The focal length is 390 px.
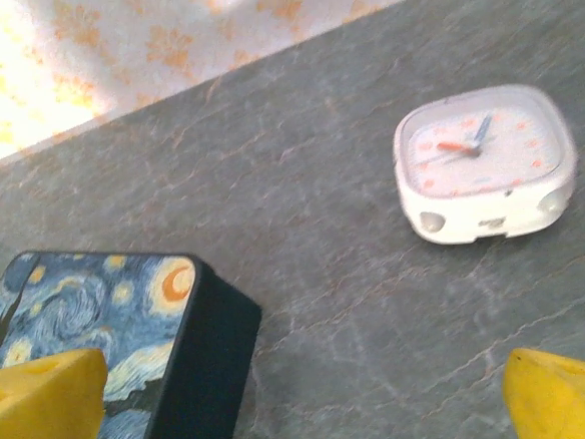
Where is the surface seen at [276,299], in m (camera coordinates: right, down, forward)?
(-0.010, 0.055, 0.268)

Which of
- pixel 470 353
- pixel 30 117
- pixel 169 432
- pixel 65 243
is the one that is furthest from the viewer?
pixel 30 117

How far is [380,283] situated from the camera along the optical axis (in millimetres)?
244

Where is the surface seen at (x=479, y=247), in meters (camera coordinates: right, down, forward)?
(0.112, 0.017, 0.230)

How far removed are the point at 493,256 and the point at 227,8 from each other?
1.190ft

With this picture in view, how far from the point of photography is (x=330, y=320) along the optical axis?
0.245m

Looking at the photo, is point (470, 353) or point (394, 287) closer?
point (470, 353)

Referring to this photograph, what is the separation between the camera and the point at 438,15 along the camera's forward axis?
0.351m

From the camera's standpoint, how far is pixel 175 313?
201mm

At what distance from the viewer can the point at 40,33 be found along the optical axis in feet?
1.419

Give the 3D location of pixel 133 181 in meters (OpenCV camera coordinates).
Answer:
(-0.163, -0.039, 0.407)

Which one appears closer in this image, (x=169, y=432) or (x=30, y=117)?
(x=169, y=432)

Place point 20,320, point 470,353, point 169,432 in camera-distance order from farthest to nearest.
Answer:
point 20,320 > point 470,353 > point 169,432

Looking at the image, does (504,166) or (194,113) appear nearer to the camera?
(504,166)

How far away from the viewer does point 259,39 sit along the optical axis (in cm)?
44.5

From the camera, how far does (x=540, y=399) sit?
7.9 centimetres

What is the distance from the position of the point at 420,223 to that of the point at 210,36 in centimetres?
34.5

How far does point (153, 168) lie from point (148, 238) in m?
0.086

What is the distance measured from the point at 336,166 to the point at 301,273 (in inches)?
3.58

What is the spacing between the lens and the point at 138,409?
0.593 ft

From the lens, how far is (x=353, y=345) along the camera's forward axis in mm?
231

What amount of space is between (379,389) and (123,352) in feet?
0.449

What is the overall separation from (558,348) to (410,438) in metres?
0.087
